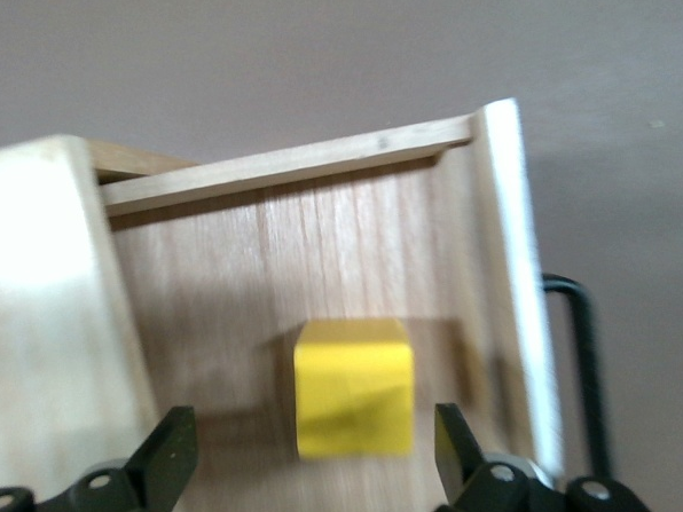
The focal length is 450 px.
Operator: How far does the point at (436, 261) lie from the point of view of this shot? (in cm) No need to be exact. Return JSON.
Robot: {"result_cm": 20}
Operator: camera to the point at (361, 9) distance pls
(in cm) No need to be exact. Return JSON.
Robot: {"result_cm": 33}
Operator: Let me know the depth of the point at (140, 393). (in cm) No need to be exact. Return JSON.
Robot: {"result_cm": 16}
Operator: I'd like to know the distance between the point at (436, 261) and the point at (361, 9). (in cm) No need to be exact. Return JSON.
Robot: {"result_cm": 23}
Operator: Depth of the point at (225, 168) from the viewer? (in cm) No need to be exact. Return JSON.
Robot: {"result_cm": 18}
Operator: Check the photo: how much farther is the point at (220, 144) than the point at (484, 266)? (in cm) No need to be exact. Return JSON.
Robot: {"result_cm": 18}
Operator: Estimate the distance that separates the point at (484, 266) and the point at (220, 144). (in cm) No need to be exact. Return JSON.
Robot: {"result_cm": 25}
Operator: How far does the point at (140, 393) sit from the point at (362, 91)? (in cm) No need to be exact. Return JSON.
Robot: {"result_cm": 27}
